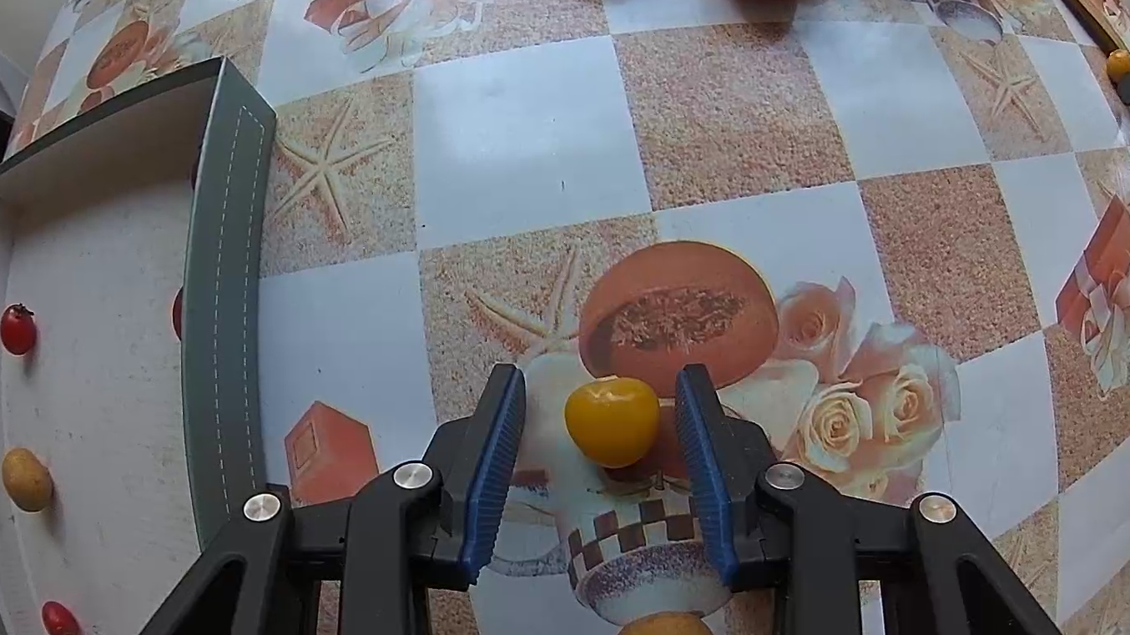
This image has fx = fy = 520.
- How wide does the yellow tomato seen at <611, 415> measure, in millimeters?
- 21 mm
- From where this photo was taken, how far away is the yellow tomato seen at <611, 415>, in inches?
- 4.3 in
